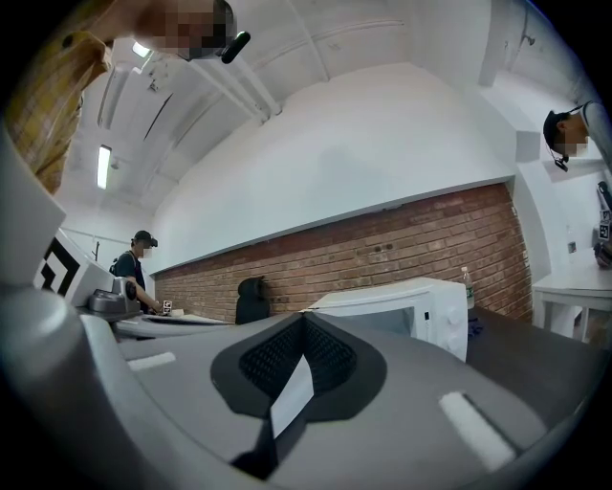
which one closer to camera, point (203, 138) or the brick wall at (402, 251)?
the brick wall at (402, 251)
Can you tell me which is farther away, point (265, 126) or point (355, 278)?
point (265, 126)
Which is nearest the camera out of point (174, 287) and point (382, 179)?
point (382, 179)
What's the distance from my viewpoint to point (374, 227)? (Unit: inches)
roughly 33.3 in
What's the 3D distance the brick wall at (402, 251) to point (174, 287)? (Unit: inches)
roughly 117.6 in
